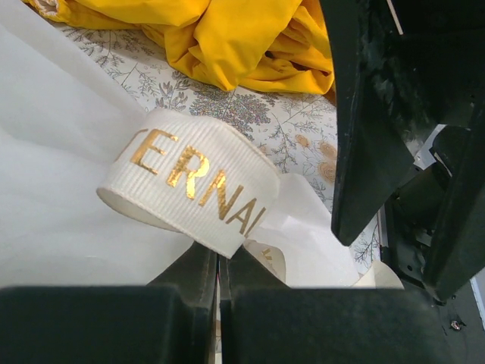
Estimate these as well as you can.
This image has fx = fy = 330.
Work out how far the narrow cream ribbon @ (192, 182) is from the camera's viewpoint. Round it.
0.07 m
Planning a pinch grasp: is the narrow cream ribbon @ (192, 182) narrower than the 0.01 m finger gap?
No
What's the real length of the narrow cream ribbon @ (192, 182), longest dimension? Round it.
0.04 m
